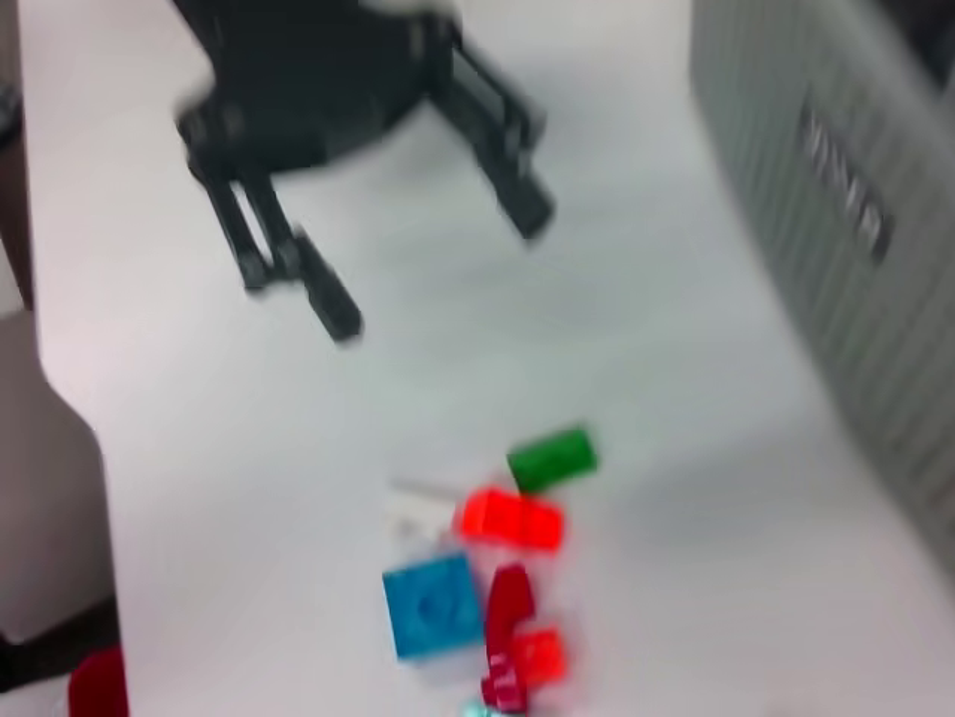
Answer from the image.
### From this photo, how wide is the green block @ [558, 456]?
about 1.7 cm

### How far back from the lens is the green block @ [558, 456]?
about 34.0 cm

### Longest side of the green block @ [558, 456] — how long?
about 3.1 cm

